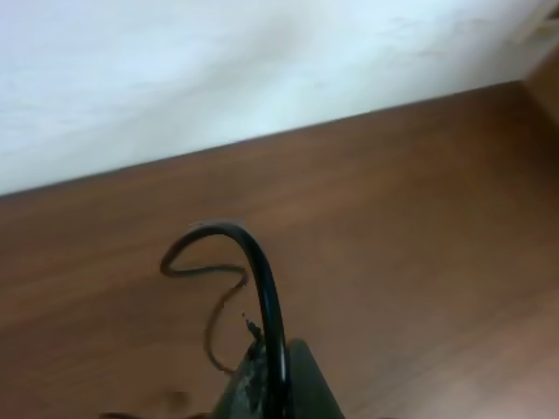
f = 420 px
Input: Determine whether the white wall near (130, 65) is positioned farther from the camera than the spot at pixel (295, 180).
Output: No
